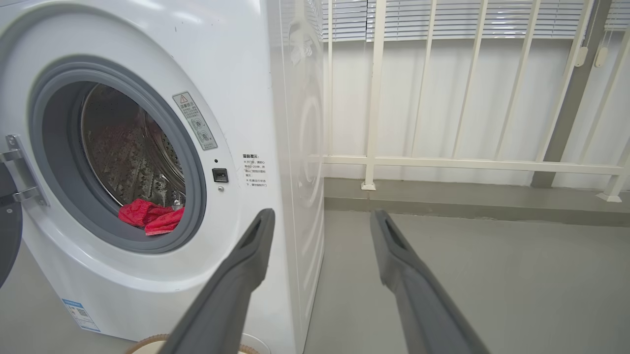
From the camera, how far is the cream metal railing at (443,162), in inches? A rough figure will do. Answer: 44 in
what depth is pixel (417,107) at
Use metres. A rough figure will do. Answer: 1.13 m
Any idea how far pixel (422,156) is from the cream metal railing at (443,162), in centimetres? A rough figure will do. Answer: 12 cm
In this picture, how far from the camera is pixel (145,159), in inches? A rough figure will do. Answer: 26 in
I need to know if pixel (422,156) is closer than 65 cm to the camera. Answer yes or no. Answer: no
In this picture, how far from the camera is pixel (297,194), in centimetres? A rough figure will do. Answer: 40 cm
